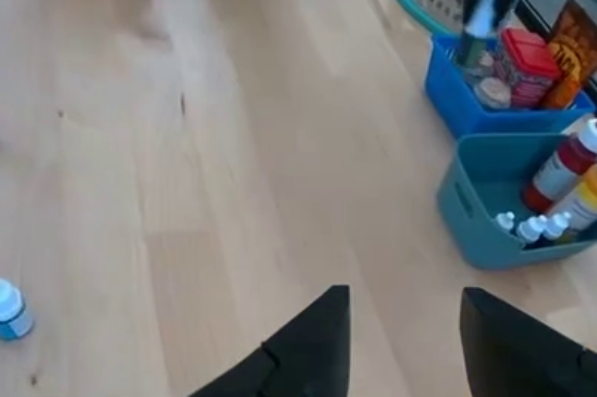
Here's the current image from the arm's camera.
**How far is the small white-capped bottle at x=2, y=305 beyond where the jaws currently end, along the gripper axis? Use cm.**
11.3 centimeters from the fingertips.

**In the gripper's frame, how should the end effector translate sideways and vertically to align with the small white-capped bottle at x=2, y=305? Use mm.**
The gripper should go 192 millimeters to the left and 65 millimeters down.

